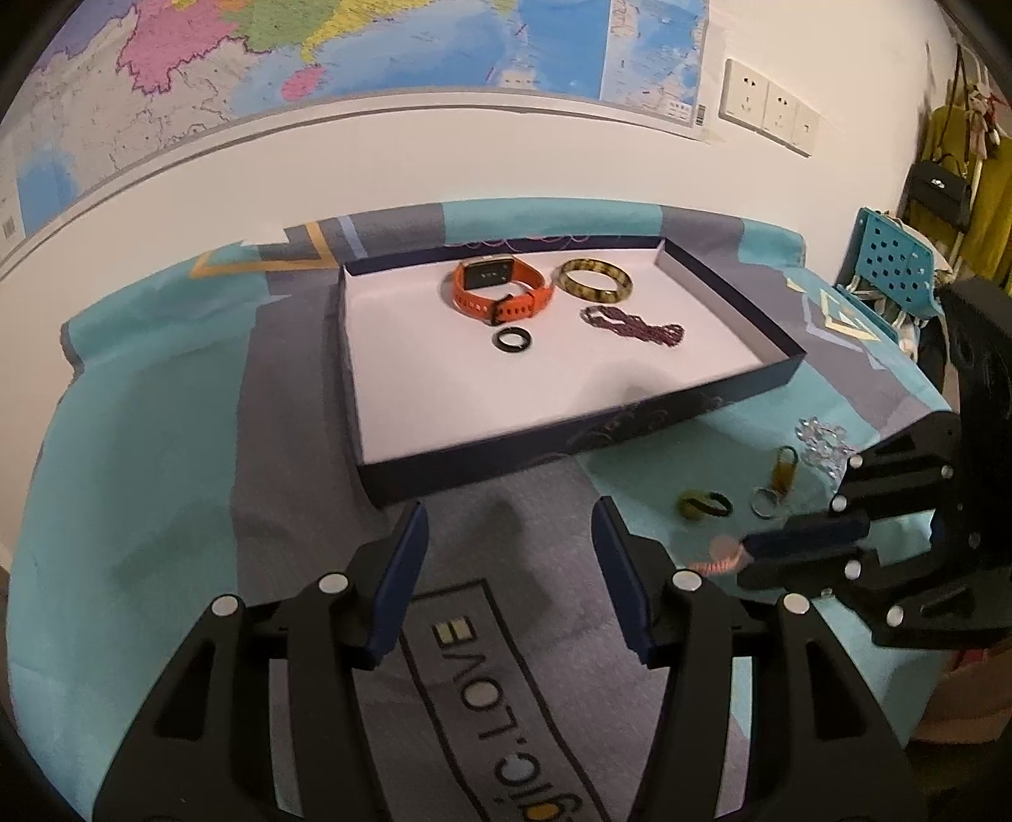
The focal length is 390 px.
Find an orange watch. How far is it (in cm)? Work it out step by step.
Pixel: (486, 272)
Endpoints: (452, 295), (553, 285)
Apparent size = sqrt((553 - 452)^2 + (295 - 285)^2) = 101 px
Real size ≈ 7.0 cm
Distance = focal length * real size / apparent size = 390 * 7.0 / 101 = 27.0 cm
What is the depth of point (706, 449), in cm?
19.5
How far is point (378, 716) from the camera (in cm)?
9.8
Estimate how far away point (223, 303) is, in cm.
27.3
